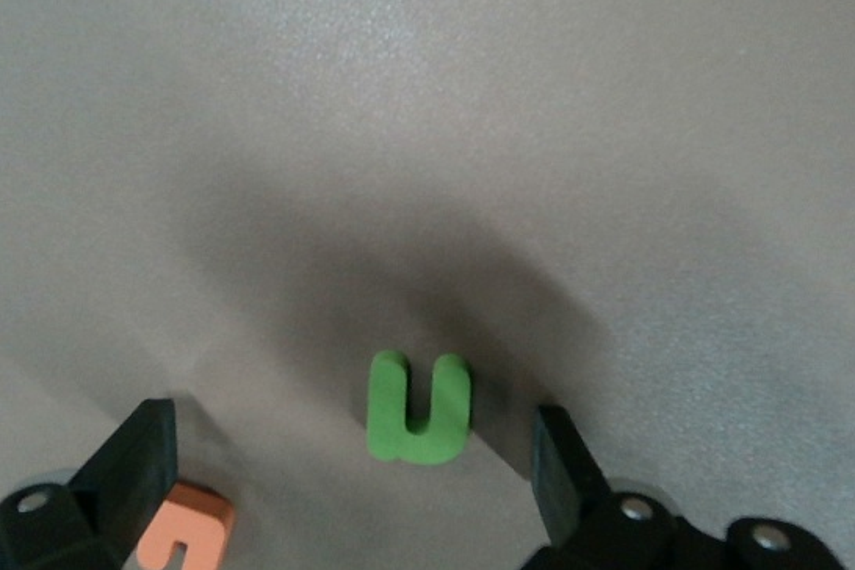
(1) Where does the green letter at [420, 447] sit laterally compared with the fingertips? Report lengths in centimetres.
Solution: right 1.7
